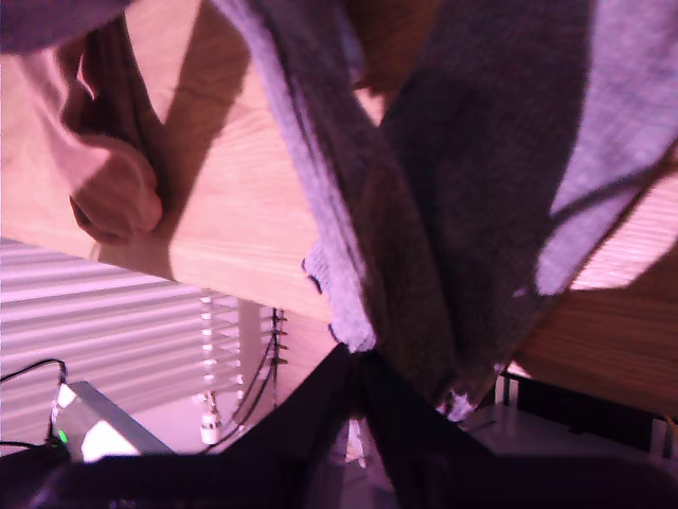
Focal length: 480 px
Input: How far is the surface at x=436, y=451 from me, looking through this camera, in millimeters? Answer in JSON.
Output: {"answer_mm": 78}
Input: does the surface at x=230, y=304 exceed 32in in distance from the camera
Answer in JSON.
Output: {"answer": true}
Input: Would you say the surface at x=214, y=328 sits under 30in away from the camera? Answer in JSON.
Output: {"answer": false}
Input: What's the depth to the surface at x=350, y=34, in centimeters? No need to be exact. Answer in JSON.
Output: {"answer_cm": 17}
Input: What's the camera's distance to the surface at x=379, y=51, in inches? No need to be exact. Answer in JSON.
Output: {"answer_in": 7}
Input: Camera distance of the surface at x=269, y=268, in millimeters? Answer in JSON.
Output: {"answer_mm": 235}
